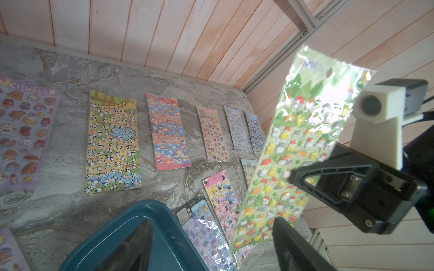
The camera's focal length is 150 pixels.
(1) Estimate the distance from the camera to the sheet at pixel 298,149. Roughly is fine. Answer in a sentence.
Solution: I'd estimate 6 in.
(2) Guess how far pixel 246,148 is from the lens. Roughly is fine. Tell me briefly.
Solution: Somewhere near 24 in.
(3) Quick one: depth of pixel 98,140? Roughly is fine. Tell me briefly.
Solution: 13 in, roughly.
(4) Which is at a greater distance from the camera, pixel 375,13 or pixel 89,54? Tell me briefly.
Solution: Looks like pixel 375,13.
